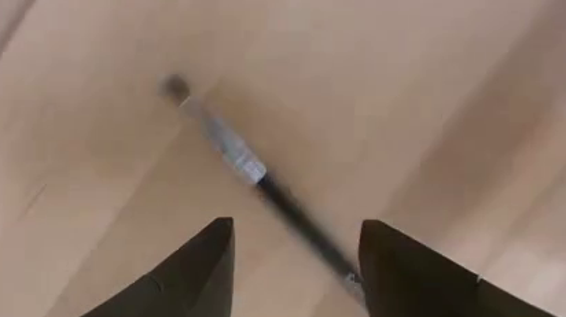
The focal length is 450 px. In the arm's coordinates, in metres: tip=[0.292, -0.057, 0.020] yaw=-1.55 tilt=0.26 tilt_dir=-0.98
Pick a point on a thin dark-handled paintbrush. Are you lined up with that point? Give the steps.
Thin dark-handled paintbrush: pixel (256, 176)
Where the gripper would land: (274, 228)
Error right in the image ~ -0.006 m
Error up in the image ~ 0.017 m
Image right, in the arm's axes = (cos(yaw), sin(yaw)) = (cos(-1.55), sin(-1.55)) = (0.021, -1.000)
Image up, in the arm's axes = (-sin(yaw), cos(yaw)) = (1.000, 0.021)
Move = error right * image right + error up * image up = -0.006 * (0.021, -1.000) + 0.017 * (1.000, 0.021) = (0.017, 0.006) m
Target = tip + move = (0.292, -0.057) + (0.017, 0.006) = (0.309, -0.051) m
Length of the move = sqrt(0.017**2 + 0.006**2) = 0.018 m
Lined up (within 0.02 m)? 0.018 < 0.02, so yes
